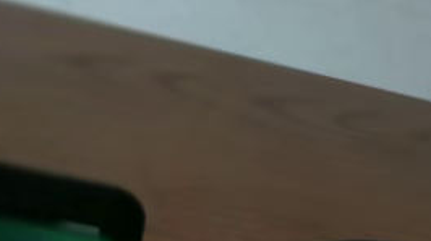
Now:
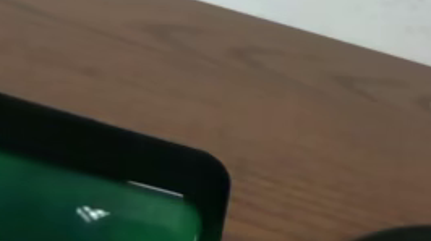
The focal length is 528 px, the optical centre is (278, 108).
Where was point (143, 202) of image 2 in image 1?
out of view
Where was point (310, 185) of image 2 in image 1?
[229, 209]
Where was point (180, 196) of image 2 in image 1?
[96, 232]
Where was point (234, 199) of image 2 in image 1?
[149, 231]
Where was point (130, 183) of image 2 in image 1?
[44, 222]
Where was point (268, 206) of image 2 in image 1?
[186, 234]
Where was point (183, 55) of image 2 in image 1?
[102, 85]
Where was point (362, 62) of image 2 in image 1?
[282, 82]
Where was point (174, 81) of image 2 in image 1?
[92, 113]
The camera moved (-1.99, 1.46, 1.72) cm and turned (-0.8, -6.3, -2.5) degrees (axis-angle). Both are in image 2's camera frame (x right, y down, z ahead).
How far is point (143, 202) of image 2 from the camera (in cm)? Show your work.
Same point in image 1: out of view, so can't triangulate
Depth ≈ 31.3 cm
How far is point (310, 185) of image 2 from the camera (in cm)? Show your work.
Same point in image 1: (229, 209)
Lens distortion: small
Corrected for the turn = (229, 209) rotated by (0.8, 6.3, 2.5) degrees = (283, 200)
Shift in x = 283 - 310 = -27 px
Pixels from centre = 283 - 278 = 5 px
Depth = (focal length · move right - pixels from centre · move ahead) / shift = (528 · (-1.99) - 5 · 1.72) / (-27) = (-1050.72 - 8.6) / (-27) = -1059.32 / (-27) = 39.2 cm
